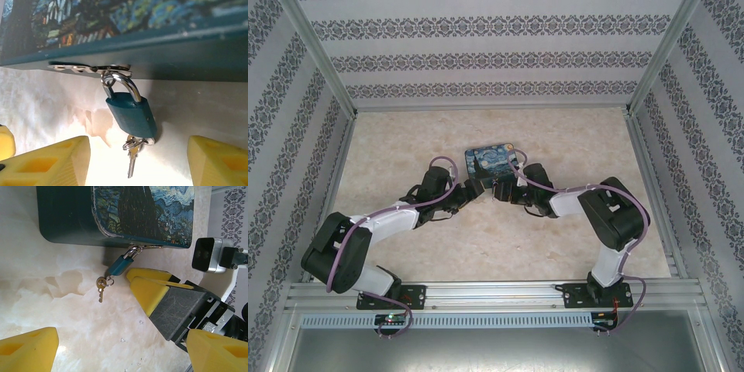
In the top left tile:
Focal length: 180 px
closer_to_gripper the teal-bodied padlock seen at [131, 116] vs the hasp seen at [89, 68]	teal-bodied padlock
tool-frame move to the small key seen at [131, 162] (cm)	0 to the left, 4 down and 2 forward
